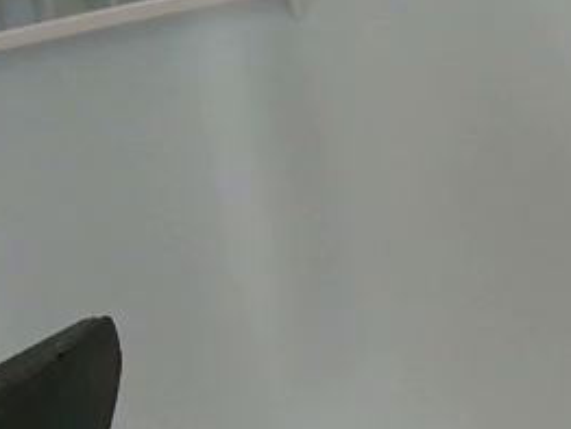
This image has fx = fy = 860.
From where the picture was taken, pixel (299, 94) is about 39.1 centimeters away.
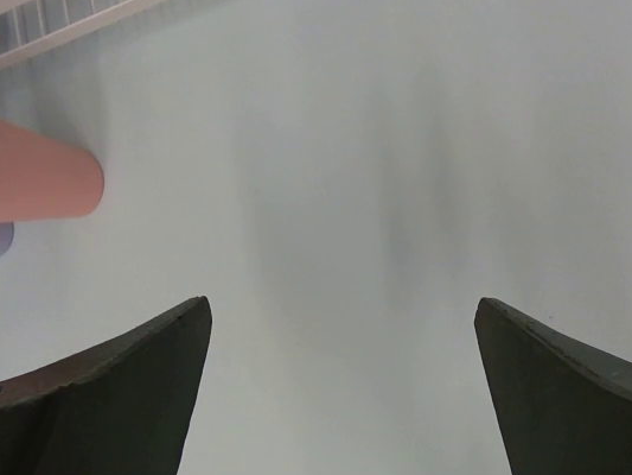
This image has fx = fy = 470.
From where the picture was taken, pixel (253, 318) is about 37.0 centimeters away.
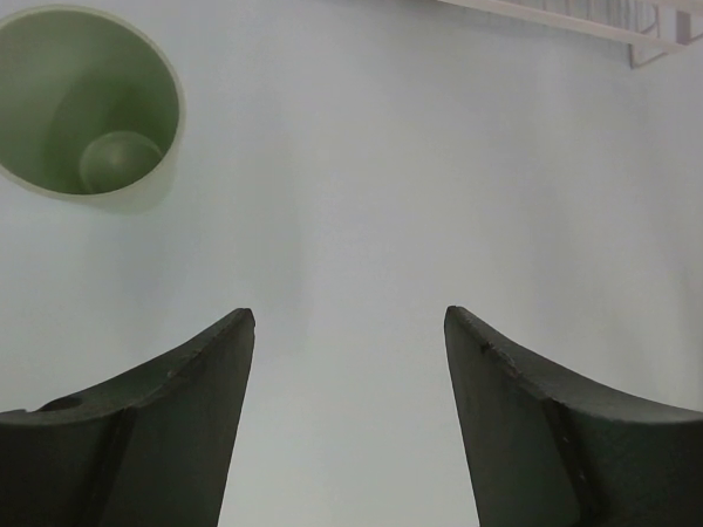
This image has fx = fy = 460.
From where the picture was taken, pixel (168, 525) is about 8.5 centimeters away.
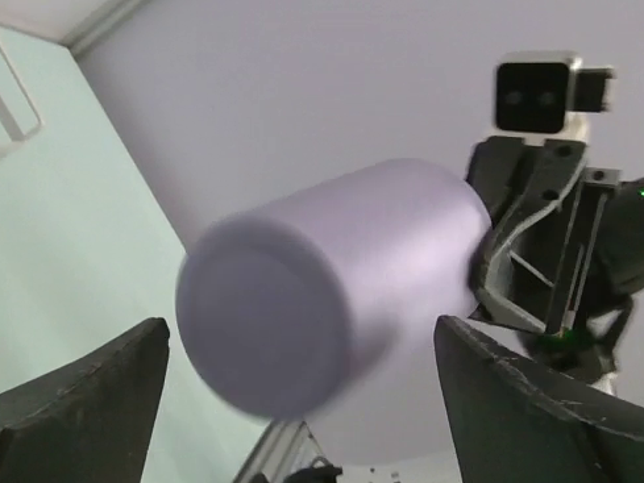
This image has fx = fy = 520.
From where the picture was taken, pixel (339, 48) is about 81.3 centimeters away.
